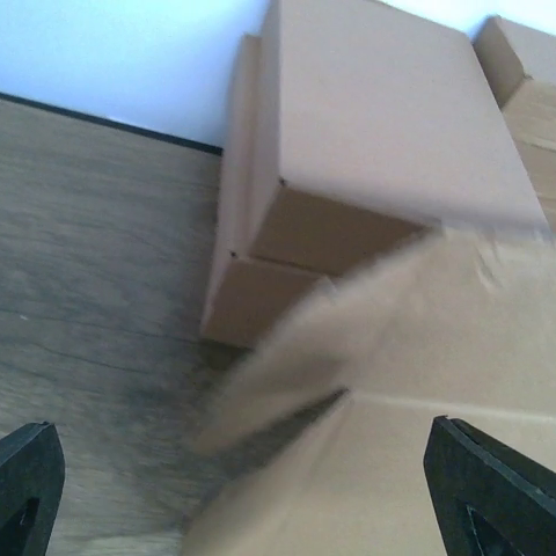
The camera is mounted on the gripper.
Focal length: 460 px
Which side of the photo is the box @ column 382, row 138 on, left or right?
right

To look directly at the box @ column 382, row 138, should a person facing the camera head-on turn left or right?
left

